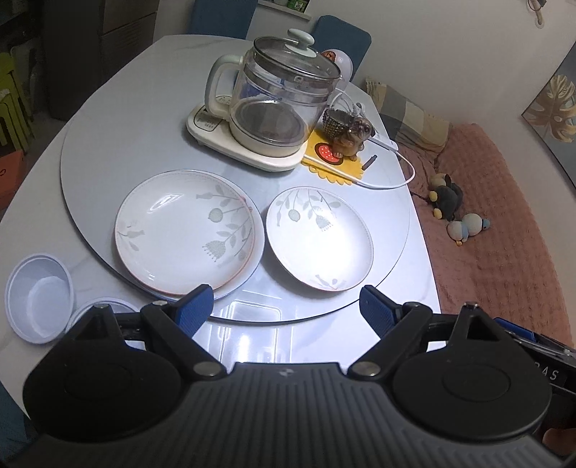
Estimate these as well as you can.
1. Is the separation between the yellow mat located at x=346, y=170 and the camera under 30 cm? (Y/N)
N
2. What is the depth value of the single floral plate located at x=319, y=239? Give it in centimetres.
Approx. 43.7 cm
3. distance from camera to the grey turntable located at x=107, y=143? Give it in centimetres.
Approx. 39.2 cm
4. Checking: how far is point x=246, y=242 from my camera right now? Give it in centimetres.
Approx. 34.3 cm
5. Tell me the distance between the grey turntable located at x=107, y=143 and the single floral plate located at x=319, y=239. Give it in centimetres.
Approx. 41.4 cm
6. checking depth order, point x=430, y=148 or point x=167, y=156 nearer the camera?
Point x=167, y=156
